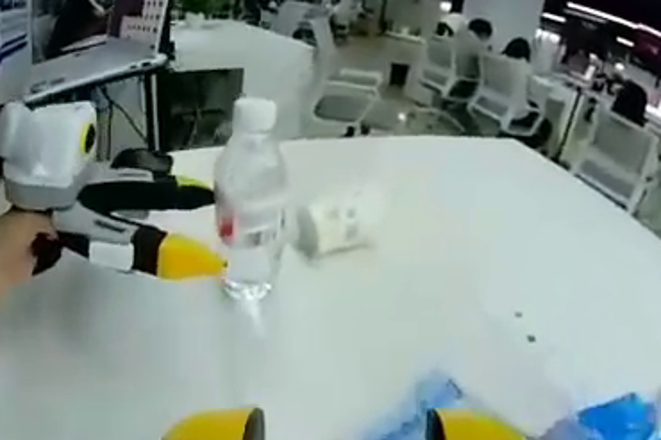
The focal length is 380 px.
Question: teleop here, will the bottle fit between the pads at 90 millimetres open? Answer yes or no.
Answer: yes

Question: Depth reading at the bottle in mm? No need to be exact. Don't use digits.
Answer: two hundred sixty-nine millimetres

